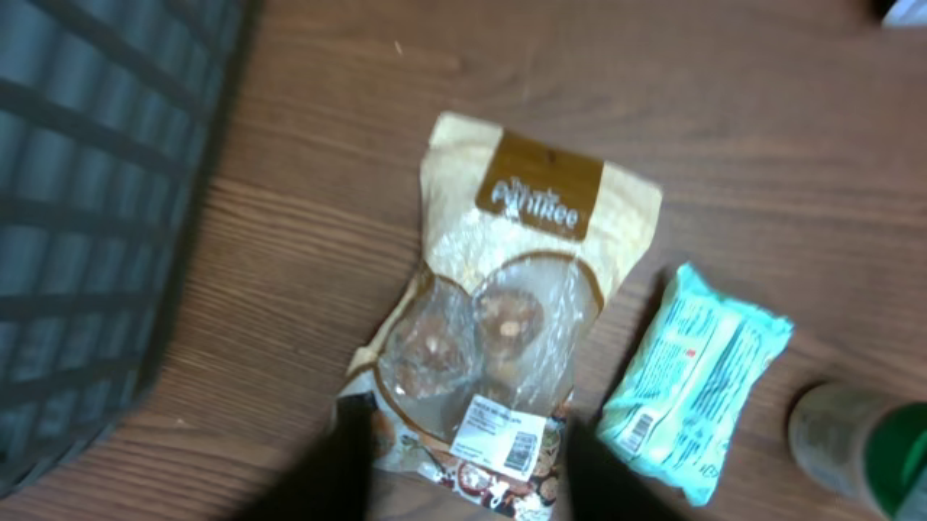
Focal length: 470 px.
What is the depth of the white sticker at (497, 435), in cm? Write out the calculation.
Physical size ≈ 4.6 cm
Opposite edges: (463, 423), (537, 451)
Apparent size = √((537 − 463)² + (451 − 423)²) = 79 px
Distance from the camera = focal length × physical size ÷ apparent size = 470 × 4.6 ÷ 79 = 27.4 cm
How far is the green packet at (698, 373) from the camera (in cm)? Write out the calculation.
Physical size ≈ 12.0 cm
Opposite edges: (645, 474), (738, 299)
Apparent size = √((738 − 645)² + (474 − 299)²) = 198 px
Distance from the camera = focal length × physical size ÷ apparent size = 470 × 12.0 ÷ 198 = 28.5 cm
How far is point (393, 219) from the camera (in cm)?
31.3
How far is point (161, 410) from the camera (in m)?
0.307
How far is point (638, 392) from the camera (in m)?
0.285
